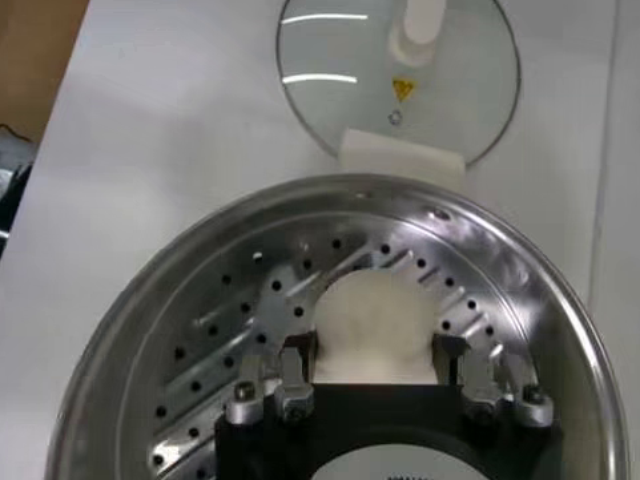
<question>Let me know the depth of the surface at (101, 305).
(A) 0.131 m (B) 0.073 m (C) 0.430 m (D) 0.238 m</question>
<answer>(C)</answer>
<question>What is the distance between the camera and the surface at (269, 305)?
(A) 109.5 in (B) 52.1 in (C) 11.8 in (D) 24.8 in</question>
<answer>(C)</answer>
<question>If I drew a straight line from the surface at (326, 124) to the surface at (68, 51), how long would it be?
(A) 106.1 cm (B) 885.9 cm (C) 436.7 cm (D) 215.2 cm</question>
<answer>(A)</answer>
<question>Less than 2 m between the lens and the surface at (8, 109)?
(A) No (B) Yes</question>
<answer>(B)</answer>
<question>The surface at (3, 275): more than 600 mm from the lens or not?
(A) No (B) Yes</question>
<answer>(A)</answer>
